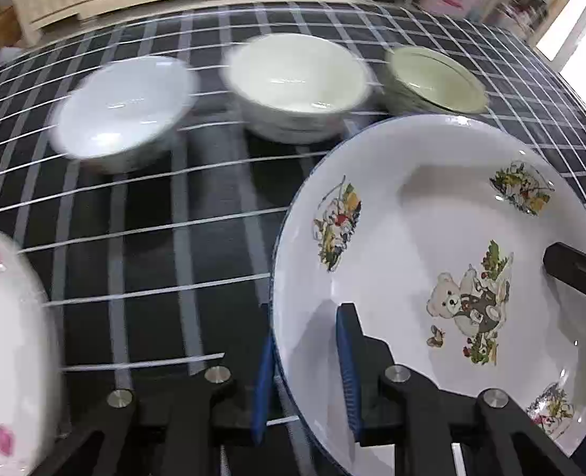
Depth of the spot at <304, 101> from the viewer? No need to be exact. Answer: roughly 28 cm
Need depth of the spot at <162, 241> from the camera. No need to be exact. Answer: roughly 22 cm
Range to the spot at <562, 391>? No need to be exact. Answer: roughly 10 cm
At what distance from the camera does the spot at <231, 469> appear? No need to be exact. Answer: roughly 15 cm
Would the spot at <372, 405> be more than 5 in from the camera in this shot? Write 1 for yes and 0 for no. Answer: 0
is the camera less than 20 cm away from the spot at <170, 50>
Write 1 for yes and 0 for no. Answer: 0
